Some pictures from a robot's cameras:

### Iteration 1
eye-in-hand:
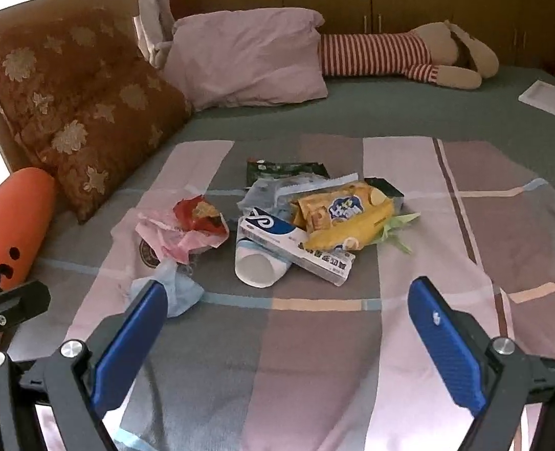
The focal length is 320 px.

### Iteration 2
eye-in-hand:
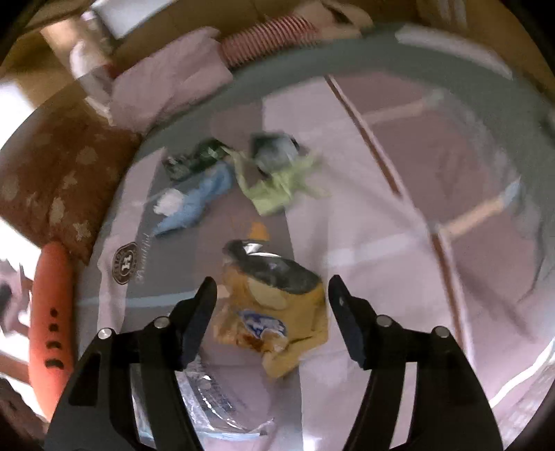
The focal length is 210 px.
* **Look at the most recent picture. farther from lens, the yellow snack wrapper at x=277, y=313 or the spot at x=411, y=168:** spot at x=411, y=168
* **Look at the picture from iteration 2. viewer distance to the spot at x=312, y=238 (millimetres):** 214
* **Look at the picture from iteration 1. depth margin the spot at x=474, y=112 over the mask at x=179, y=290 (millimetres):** 334
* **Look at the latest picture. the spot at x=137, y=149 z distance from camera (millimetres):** 567
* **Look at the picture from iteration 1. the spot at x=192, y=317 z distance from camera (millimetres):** 344
